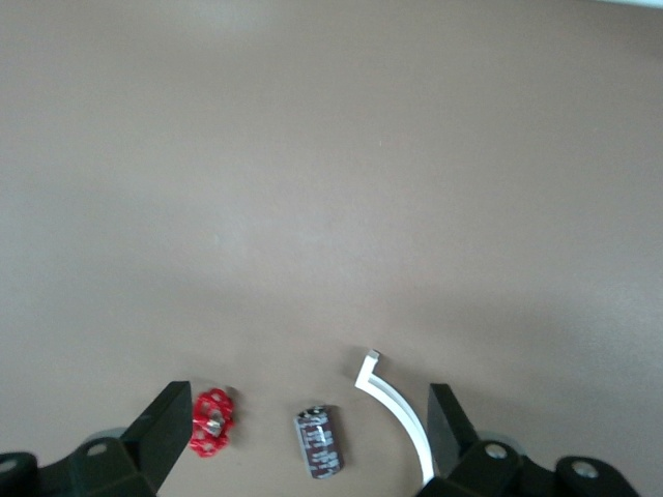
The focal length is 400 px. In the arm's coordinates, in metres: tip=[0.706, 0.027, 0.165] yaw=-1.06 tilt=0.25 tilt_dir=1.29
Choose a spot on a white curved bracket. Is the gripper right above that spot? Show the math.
White curved bracket: at (371, 383)
Going straight down, the gripper lands at: (360, 346)
Gap right in the picture ≈ 0.010 m
Gap up in the picture ≈ -0.025 m
Picture right, in the arm's axes = (cos(yaw), sin(yaw)) = (cos(-1.06), sin(-1.06)) = (0.489, -0.872)
Picture up, in the arm's axes = (-sin(yaw), cos(yaw)) = (0.872, 0.489)
Move = gap right × picture right + gap up × picture up = 0.010 × (0.489, -0.872) + (-0.025) × (0.872, 0.489) = (-0.017, -0.021) m
Goal = tip + move = (0.706, 0.027) + (-0.017, -0.021) = (0.689, 0.006) m
Length of the move = √((-0.017)² + (-0.021)²) = 0.027 m
Lined up (within 0.02 m)? 0.027 ≥ 0.02, so no
